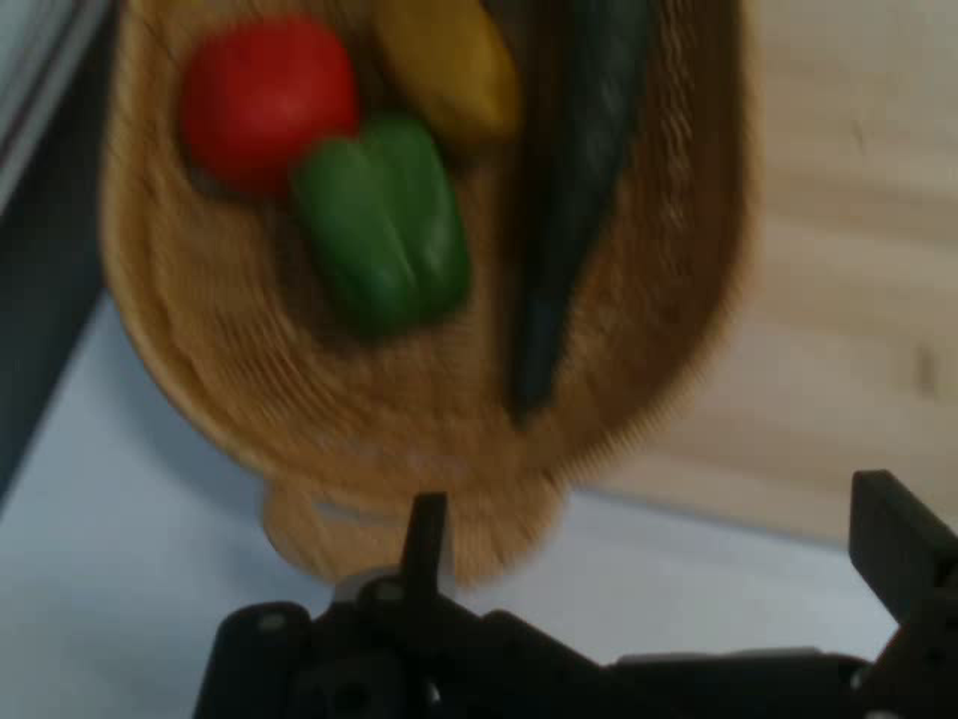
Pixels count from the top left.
Operator: Where along the depth axis is the long dark cucumber at (578, 179), counting from the camera? In millimetres, please.
Robot: 374
Operator: Where along the depth axis is the wooden cutting board at (838, 298), counting from the camera? In millimetres, please.
Robot: 412
Operator: Where along the depth axis is the green pepper at (382, 223), counting from the camera? In millimetres, please.
Robot: 368
Operator: Where along the depth axis is the wicker basket at (226, 405), counting from the camera? In millimetres, please.
Robot: 379
Operator: Where along the depth axis is the red vegetable at (265, 98), counting from the camera? In millimetres, please.
Robot: 374
Operator: Determine the physical width of the red vegetable at (265, 98). In millimetres, please.
Robot: 80
